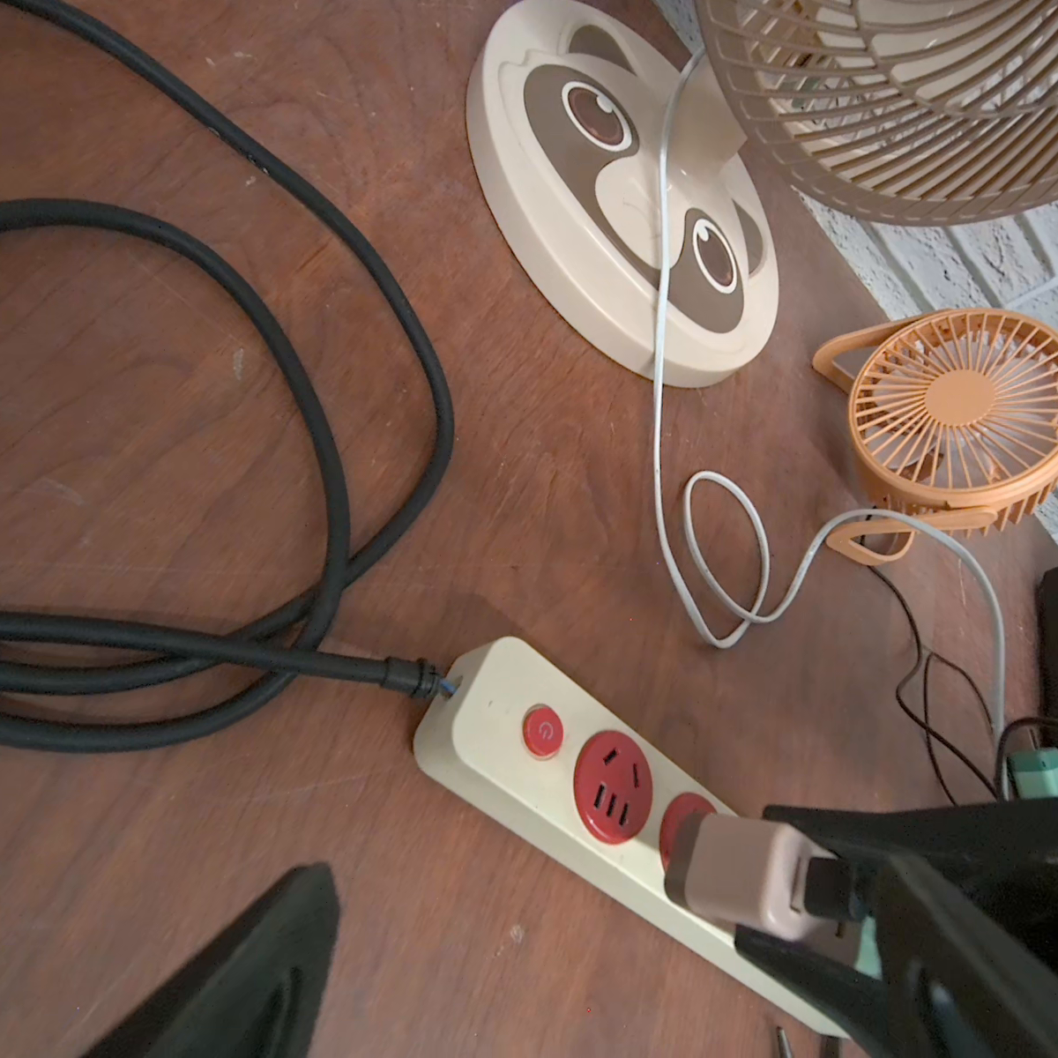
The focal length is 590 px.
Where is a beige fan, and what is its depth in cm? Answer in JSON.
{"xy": [972, 391], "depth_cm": 35.7}
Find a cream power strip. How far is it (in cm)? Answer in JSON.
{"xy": [525, 747], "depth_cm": 19.0}
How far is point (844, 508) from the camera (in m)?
0.407
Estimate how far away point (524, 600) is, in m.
0.241
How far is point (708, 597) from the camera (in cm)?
30.5
